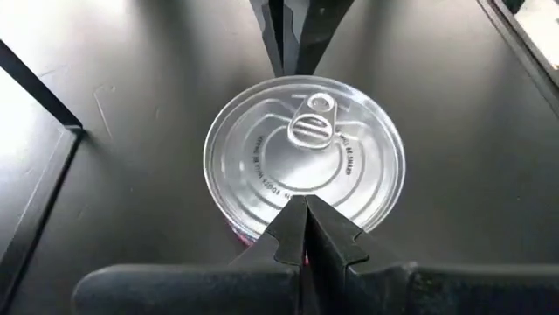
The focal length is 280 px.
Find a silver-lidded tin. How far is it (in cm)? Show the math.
Pixel: (303, 139)
Endpoints: (203, 166), (402, 147)
Size in the image = √((402 − 203)² + (166 − 147)²) = 200 px
Physical size ≈ 8.4 cm
Depth = focal length × physical size ÷ size in the image = 280 × 8.4 ÷ 200 = 11.8 cm
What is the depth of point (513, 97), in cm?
18.1
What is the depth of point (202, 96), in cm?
18.4
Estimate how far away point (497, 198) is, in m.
0.147
